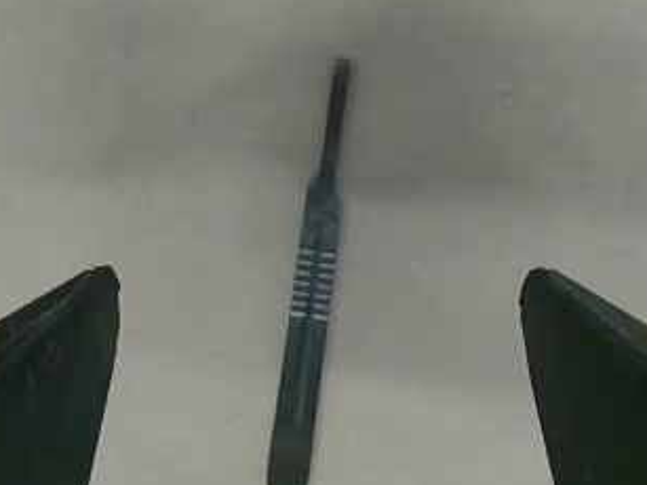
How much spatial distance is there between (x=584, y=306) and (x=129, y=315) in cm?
12.5

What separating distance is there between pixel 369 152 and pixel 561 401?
7.2 centimetres

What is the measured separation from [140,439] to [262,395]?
41mm

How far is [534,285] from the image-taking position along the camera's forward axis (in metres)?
0.143

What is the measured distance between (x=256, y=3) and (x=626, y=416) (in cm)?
10.5

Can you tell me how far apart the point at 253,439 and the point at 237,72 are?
10.7 centimetres

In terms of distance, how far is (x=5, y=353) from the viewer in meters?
0.103

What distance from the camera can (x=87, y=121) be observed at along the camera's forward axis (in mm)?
181

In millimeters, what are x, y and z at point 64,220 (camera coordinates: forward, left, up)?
(196, 61, 5)

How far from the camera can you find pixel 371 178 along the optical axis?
0.182 m

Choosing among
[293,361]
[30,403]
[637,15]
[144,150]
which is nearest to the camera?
[30,403]

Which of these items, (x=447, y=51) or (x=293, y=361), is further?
(x=293, y=361)

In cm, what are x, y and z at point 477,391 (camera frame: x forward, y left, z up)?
(21.3, -3.9, -3.7)

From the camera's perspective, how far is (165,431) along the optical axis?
232 mm

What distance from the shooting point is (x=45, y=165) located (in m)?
0.188

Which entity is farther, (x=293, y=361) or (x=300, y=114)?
(x=293, y=361)

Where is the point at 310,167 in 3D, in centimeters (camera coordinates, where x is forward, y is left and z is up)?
(18.1, 0.3, 1.7)

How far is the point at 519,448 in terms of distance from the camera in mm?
222

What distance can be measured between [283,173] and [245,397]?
0.226ft

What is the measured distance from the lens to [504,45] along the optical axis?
0.162 metres

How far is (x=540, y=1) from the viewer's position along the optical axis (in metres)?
0.157

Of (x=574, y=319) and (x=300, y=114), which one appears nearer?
(x=574, y=319)

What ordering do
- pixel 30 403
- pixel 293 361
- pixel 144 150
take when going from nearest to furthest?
pixel 30 403
pixel 144 150
pixel 293 361
